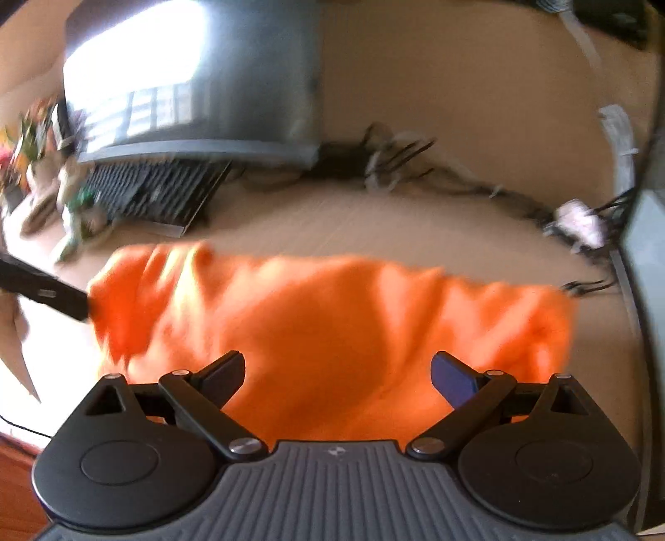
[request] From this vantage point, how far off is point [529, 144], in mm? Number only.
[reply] 335
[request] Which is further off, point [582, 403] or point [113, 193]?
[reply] point [113, 193]
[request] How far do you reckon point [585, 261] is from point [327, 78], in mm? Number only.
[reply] 452
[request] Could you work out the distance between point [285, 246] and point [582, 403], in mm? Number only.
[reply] 333
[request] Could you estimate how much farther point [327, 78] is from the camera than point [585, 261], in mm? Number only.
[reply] 84
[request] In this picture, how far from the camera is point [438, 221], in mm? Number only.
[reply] 377
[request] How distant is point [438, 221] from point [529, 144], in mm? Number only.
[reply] 182
